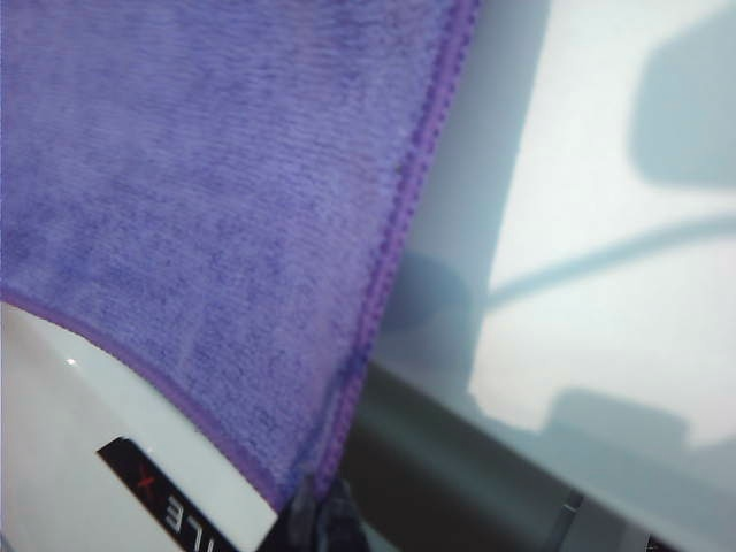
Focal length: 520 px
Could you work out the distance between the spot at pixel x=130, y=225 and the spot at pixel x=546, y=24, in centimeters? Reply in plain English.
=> Best guess: 14.8 centimeters.
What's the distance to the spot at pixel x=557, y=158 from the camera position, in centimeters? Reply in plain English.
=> 10.7 centimeters.
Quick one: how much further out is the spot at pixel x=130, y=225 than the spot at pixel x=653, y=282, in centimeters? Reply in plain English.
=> I'd say 8.4 centimeters.
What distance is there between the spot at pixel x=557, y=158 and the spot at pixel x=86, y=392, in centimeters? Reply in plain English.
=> It's about 24.9 centimeters.
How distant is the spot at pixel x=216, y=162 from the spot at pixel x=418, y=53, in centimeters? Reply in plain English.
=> My estimate is 7.3 centimeters.
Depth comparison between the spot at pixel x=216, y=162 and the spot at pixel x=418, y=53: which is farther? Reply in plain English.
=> That's the spot at pixel x=216, y=162.
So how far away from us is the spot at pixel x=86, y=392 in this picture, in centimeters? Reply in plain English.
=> That's 25.9 centimeters.
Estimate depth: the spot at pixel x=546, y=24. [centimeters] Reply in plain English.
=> About 10.3 centimeters.
